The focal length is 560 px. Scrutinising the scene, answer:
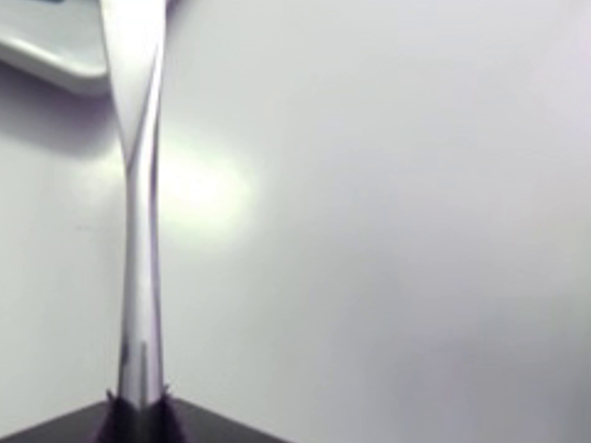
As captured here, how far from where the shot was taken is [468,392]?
23.0 cm

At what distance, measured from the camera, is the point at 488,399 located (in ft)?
0.760

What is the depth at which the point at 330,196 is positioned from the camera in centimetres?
24.4

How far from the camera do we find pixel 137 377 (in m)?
0.098

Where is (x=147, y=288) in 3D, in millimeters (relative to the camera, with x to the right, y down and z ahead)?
(-28, 13, 104)

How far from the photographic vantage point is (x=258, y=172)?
0.238 meters

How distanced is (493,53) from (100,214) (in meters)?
0.255

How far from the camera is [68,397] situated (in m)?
0.178

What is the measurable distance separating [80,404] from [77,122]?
0.117m

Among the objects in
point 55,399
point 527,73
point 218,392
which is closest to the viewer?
point 55,399

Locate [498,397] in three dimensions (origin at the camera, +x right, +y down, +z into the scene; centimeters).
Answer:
(9.5, 7.5, 23.4)

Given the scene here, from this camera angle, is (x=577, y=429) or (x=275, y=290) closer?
(x=275, y=290)

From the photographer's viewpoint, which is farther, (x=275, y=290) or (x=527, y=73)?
(x=527, y=73)

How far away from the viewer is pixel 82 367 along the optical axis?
0.183 m

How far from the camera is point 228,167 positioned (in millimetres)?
234

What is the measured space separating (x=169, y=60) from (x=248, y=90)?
3.9cm

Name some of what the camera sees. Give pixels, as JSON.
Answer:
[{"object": "knife", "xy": [137, 157]}]

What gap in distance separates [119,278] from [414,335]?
0.404ft
